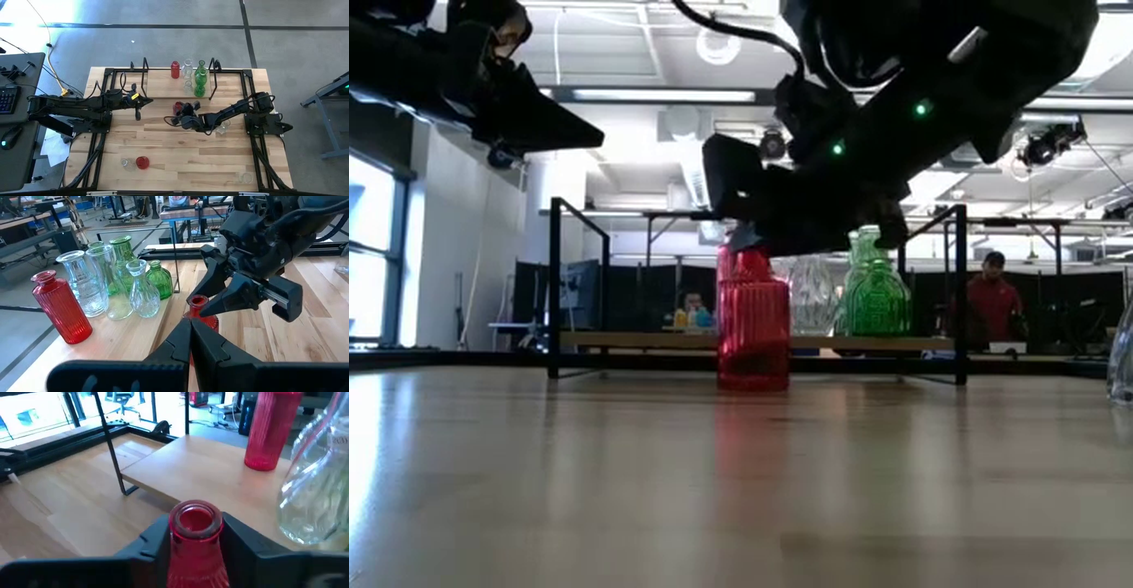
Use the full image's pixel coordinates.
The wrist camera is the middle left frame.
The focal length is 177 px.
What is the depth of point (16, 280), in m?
2.921
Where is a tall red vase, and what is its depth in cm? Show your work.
Location: (60, 307)
Endpoints: (39, 273), (84, 339)
Size in pixels = √((84 - 39)² + (339 - 273)²) = 80 px
True size ≈ 13.6 cm
Depth = focal length × true size / size in pixels = 177 × 13.6 / 80 = 30.1 cm
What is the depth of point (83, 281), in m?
0.347
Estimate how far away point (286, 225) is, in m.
0.222
